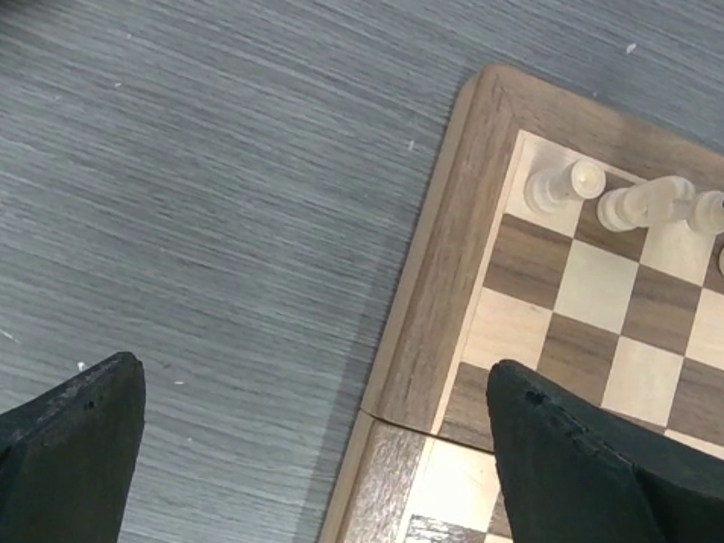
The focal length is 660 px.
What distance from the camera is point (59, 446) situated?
99mm

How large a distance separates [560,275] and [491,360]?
0.044m

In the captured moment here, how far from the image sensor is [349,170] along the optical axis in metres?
0.266

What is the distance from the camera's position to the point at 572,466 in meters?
0.099

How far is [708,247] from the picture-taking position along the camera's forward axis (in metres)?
0.275

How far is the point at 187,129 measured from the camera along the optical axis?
0.826 feet

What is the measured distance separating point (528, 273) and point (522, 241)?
0.012 m

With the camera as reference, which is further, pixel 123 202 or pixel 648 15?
pixel 648 15

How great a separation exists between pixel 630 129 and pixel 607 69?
0.043 meters

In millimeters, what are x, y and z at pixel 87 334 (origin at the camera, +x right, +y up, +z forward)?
(-103, -24, 239)

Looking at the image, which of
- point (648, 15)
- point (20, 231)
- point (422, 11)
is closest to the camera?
point (20, 231)

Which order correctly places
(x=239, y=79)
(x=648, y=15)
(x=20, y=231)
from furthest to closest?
(x=648, y=15)
(x=239, y=79)
(x=20, y=231)

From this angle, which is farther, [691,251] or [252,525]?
[691,251]

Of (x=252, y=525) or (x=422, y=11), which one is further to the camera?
(x=422, y=11)

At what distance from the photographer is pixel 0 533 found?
0.263 feet

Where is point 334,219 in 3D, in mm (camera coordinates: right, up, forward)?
(-11, 21, 264)

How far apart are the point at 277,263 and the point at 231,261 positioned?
18 mm

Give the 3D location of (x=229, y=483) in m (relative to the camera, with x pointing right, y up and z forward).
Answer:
(-0.051, -0.082, 0.248)

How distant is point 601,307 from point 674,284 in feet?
0.112

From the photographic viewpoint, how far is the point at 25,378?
232 millimetres

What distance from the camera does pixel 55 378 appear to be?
0.235 metres

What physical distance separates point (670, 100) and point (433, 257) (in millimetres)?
144

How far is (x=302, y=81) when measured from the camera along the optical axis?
26.4cm
